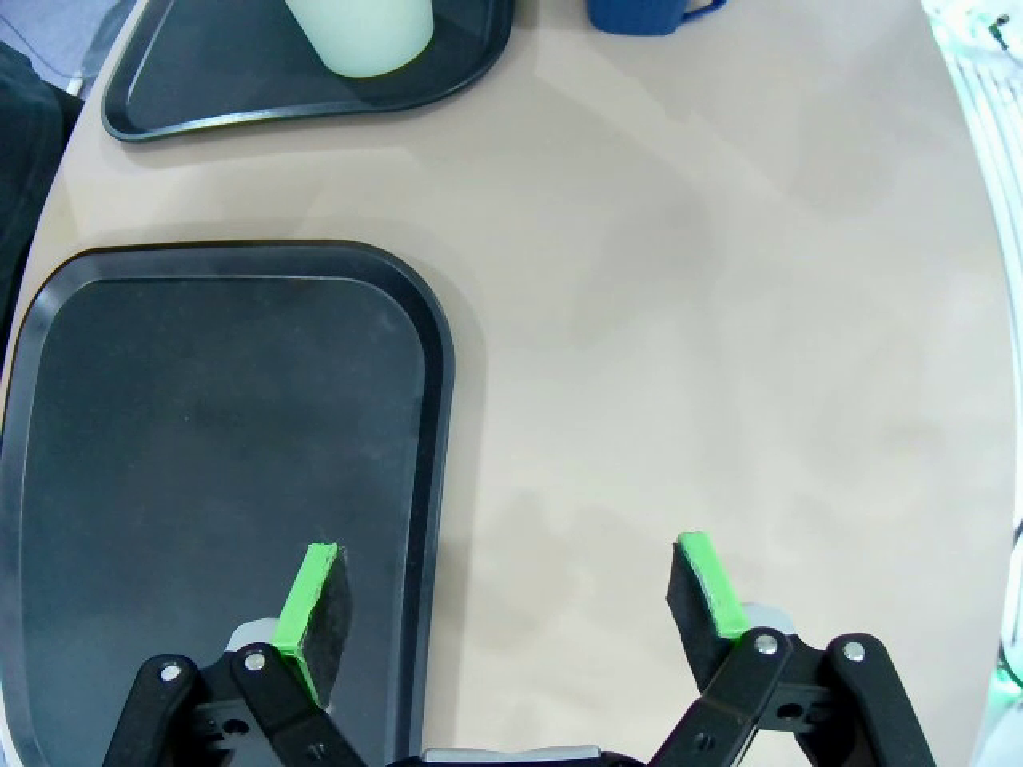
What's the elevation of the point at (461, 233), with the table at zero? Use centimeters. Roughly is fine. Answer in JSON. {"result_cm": 0}
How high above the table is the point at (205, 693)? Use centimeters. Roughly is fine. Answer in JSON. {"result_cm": 15}
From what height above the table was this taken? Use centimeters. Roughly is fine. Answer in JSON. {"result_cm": 24}
